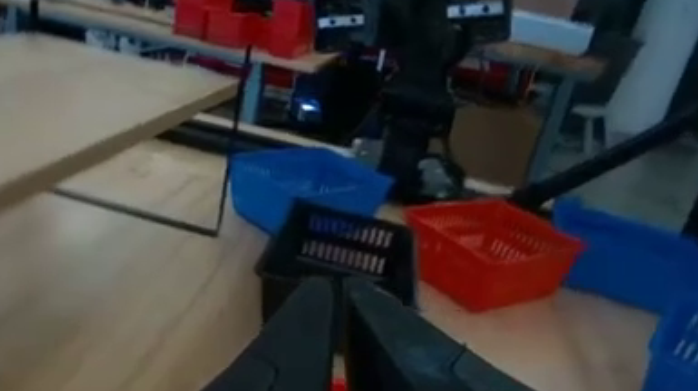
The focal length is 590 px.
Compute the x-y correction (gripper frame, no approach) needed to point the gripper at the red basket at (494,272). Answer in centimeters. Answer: Shift 15.9 centimeters to the right and 16.4 centimeters down.
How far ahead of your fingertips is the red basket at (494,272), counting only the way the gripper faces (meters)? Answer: Approx. 0.347 meters.
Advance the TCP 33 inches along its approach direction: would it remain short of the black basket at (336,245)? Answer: No
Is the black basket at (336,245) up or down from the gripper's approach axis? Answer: Shift down.
